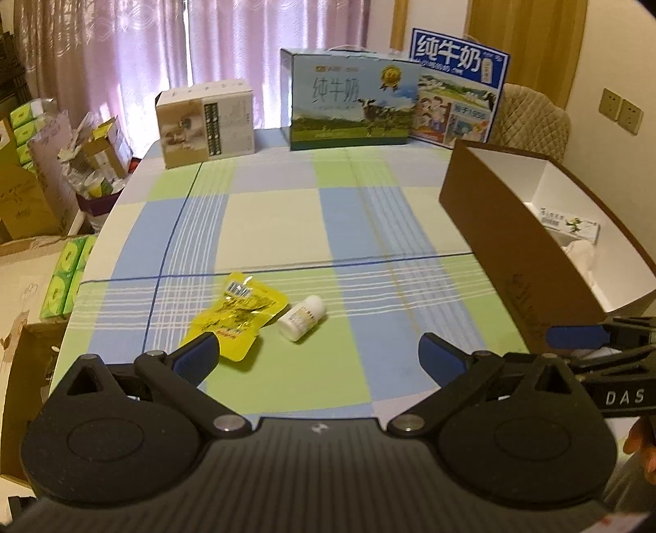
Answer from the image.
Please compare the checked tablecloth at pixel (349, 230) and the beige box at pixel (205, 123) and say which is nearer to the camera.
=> the checked tablecloth
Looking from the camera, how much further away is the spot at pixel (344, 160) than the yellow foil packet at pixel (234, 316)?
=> approximately 11.2 inches
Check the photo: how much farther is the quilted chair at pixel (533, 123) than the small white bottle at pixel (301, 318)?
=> approximately 15.6 inches
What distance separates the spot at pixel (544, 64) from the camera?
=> approximately 23.1 inches
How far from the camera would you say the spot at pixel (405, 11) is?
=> approximately 29.1 inches
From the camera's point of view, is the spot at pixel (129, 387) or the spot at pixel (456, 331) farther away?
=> the spot at pixel (456, 331)
